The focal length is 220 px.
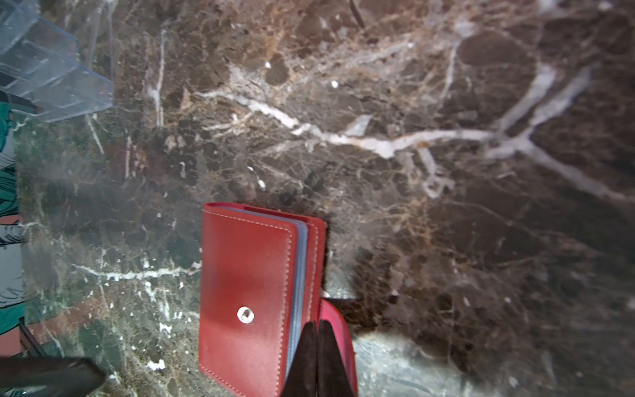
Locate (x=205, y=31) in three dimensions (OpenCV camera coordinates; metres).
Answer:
(-0.075, -0.111, 0.154)

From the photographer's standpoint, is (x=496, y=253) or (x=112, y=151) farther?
(x=112, y=151)

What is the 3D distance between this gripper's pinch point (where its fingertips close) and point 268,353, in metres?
0.044

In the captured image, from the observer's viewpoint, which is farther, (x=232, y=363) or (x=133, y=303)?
(x=133, y=303)

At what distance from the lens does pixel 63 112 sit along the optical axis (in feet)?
0.877

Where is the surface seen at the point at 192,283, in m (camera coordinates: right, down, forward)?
(-0.097, 0.059, 0.177)

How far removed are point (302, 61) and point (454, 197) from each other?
9.9 cm

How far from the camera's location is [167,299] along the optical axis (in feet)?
0.641

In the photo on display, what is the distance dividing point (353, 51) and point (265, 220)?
0.292 ft

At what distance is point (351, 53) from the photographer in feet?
0.353

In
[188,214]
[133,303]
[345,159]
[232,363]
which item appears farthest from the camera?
[133,303]

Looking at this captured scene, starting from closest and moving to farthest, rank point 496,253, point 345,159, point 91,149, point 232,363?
point 496,253 → point 345,159 → point 232,363 → point 91,149

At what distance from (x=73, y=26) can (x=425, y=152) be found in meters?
0.399

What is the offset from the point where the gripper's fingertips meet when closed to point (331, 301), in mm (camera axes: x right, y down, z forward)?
(8, -1, 25)

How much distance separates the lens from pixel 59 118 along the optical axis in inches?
11.17

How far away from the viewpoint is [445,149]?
91 mm

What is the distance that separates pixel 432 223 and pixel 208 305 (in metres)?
0.136

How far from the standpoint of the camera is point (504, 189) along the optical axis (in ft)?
0.274

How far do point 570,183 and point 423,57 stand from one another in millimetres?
68

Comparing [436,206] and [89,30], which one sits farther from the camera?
[89,30]

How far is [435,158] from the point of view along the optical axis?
0.094 m

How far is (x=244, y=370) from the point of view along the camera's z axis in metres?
0.129

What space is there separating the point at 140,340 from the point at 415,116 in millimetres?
301

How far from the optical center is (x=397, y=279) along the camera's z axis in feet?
0.339

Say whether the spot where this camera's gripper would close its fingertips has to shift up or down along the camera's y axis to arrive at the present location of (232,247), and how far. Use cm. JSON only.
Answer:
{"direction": "up", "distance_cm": 2.8}

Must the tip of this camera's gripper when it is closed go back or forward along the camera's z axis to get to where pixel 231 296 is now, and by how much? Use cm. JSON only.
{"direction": "forward", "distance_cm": 3.5}

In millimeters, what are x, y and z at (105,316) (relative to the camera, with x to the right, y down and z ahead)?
(-244, 122, 259)
